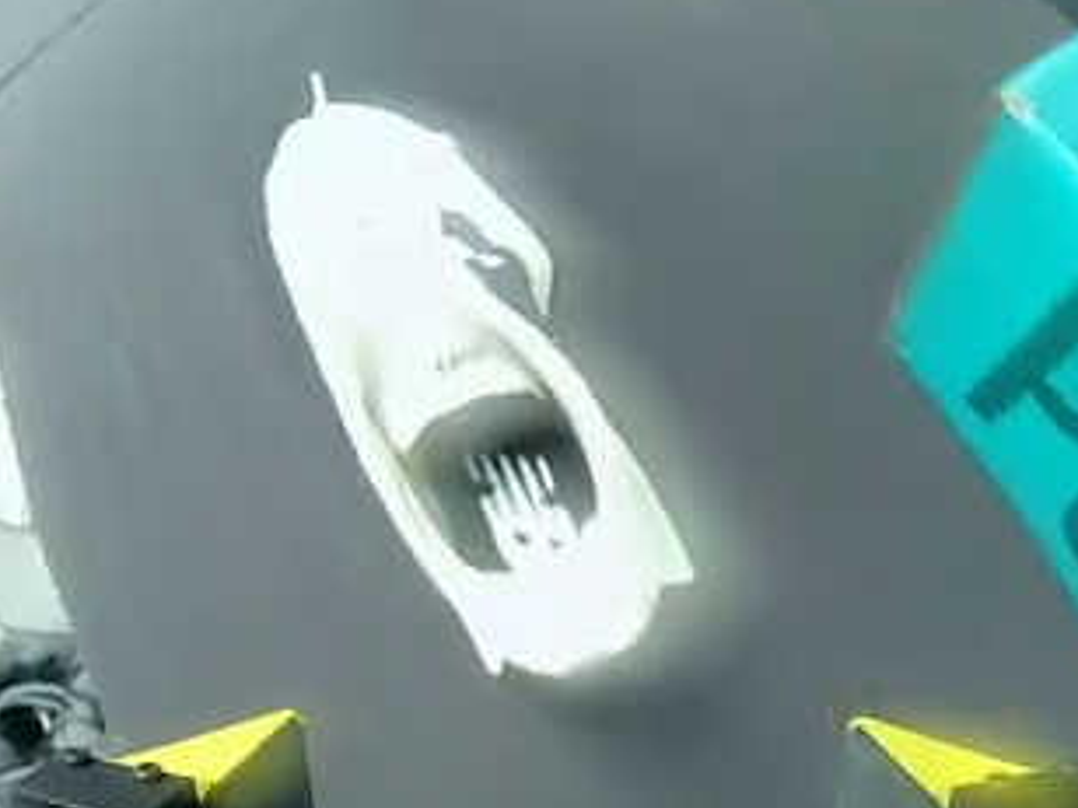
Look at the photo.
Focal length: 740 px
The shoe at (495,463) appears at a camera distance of 281mm.
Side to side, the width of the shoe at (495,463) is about 76mm.
